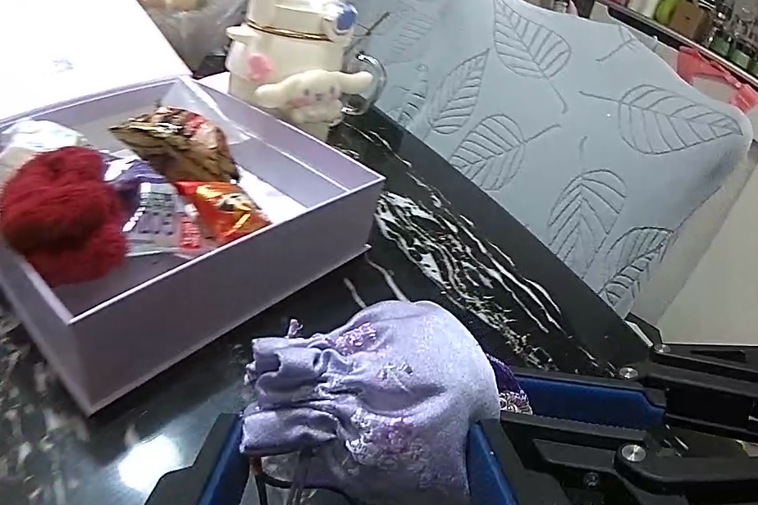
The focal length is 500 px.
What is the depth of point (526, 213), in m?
0.554
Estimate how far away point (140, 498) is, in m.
0.188
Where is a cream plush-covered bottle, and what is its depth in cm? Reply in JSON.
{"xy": [294, 45], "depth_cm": 34.9}
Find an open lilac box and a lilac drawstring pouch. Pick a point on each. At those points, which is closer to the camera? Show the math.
Open lilac box: at (274, 266), depth ≈ 27.5 cm
Lilac drawstring pouch: at (372, 406), depth ≈ 10.8 cm
Depths: 10.8 < 27.5
Answer: lilac drawstring pouch
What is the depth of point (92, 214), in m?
0.202
